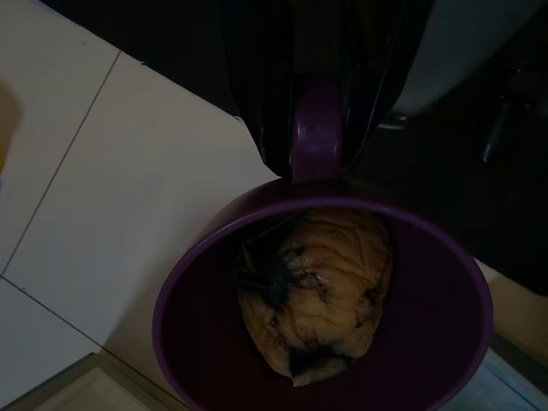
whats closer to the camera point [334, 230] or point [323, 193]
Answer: point [323, 193]
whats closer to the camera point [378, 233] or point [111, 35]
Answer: point [378, 233]
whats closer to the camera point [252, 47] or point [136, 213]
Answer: point [252, 47]
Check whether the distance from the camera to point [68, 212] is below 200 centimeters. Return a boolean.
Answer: True
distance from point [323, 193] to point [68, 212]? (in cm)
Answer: 71
